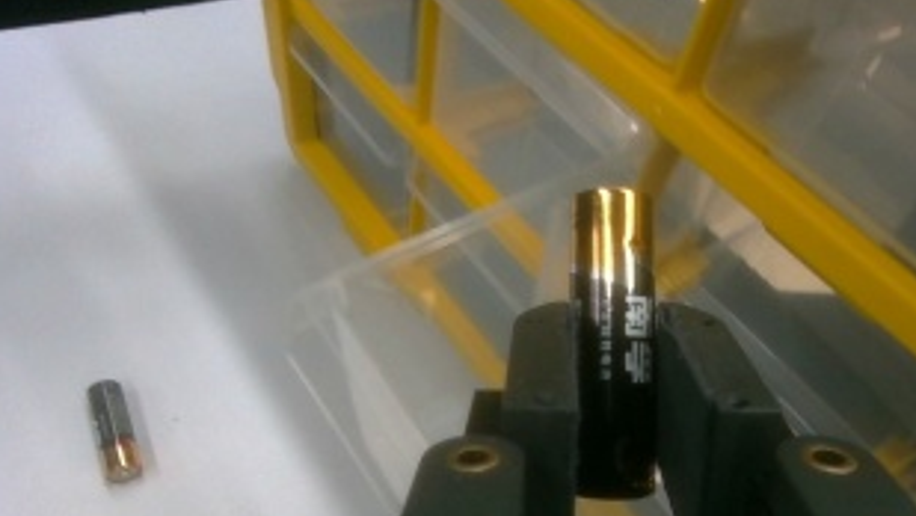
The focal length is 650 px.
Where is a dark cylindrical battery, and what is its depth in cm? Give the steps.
Pixel: (612, 274)
Edges: (613, 188), (613, 496)
Span in pixels = 496 − 188 = 308 px
Actual span ≈ 4.5 cm
Distance from the camera = focal length × actual span / span in pixels = 650 × 4.5 / 308 = 9.5 cm
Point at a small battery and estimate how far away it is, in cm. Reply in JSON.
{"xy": [111, 419], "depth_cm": 29.2}
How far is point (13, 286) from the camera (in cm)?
33.4
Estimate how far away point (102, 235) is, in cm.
36.4
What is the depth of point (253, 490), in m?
0.297
